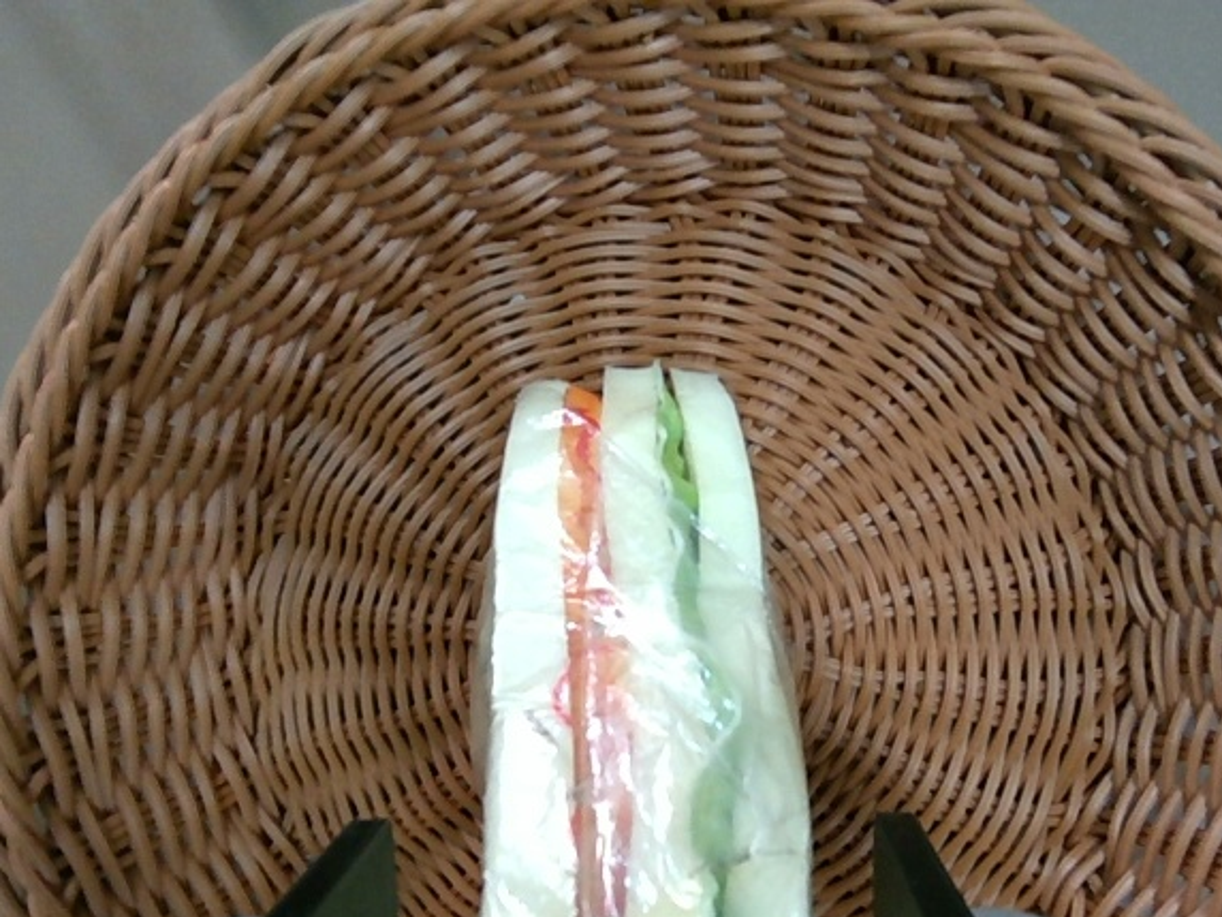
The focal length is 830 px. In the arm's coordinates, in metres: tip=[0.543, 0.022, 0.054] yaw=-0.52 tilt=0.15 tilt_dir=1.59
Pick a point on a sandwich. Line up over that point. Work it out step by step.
Sandwich: at (641, 725)
Where the gripper would land: (628, 790)
Gap right in the picture ≈ 0.006 m
Gap up in the picture ≈ 0.021 m
Picture right, in the arm's axes = (cos(yaw), sin(yaw)) = (cos(-0.52), sin(-0.52)) = (0.868, -0.497)
Picture up, in the arm's axes = (-sin(yaw), cos(yaw)) = (0.497, 0.868)
Move = gap right × picture right + gap up × picture up = 0.006 × (0.868, -0.497) + 0.021 × (0.497, 0.868) = (0.016, 0.015) m
New position = tip + move = (0.543, 0.022) + (0.016, 0.015) = (0.559, 0.037) m
Distance to move = √(0.016² + 0.015²) = 0.022 m
Lined up to begin with (within 0.02 m)? 0.022 ≥ 0.02, so no
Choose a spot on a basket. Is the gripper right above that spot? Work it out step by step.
Basket: at (1114, 492)
Where the gripper would land: (628, 790)
Gap right in the picture ≈ 0.110 m
Gap up in the picture ≈ 0.058 m
Picture right, in the arm's axes = (cos(yaw), sin(yaw)) = (cos(-0.52), sin(-0.52)) = (0.868, -0.497)
Picture up, in the arm's axes = (-sin(yaw), cos(yaw)) = (0.497, 0.868)
Move = gap right × picture right + gap up × picture up = 0.110 × (0.868, -0.497) + 0.058 × (0.497, 0.868) = (0.124, -0.004) m
New position = tip + move = (0.543, 0.022) + (0.124, -0.004) = (0.667, 0.018) m
Distance to move = √(0.124² + (-0.004)²) = 0.124 m
Lined up (within 0.02 m)? 0.124 ≥ 0.02, so no
